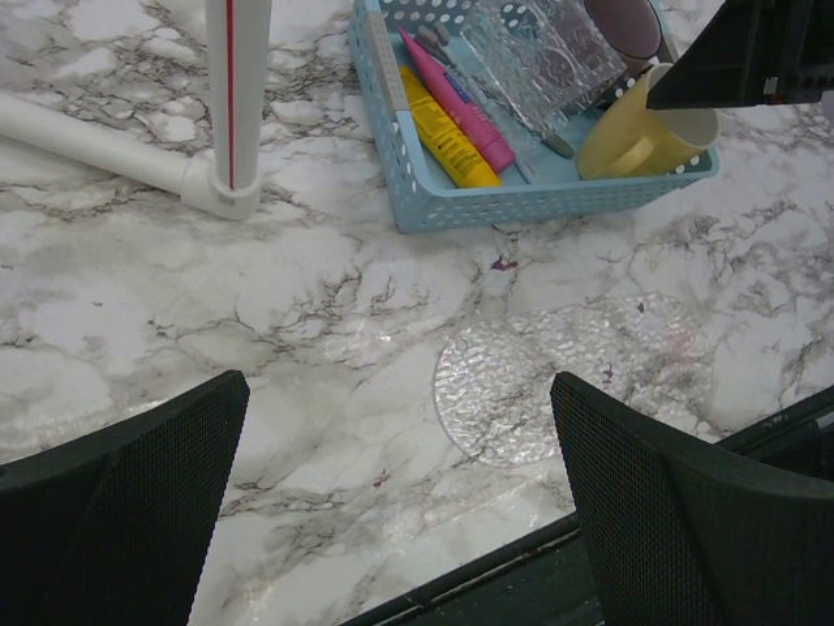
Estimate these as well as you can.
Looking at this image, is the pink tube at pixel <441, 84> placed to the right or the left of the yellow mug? left
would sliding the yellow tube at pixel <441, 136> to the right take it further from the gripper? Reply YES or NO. YES
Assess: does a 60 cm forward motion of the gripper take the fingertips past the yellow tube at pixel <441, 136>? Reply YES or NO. YES
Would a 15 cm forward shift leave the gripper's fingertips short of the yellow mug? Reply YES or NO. YES
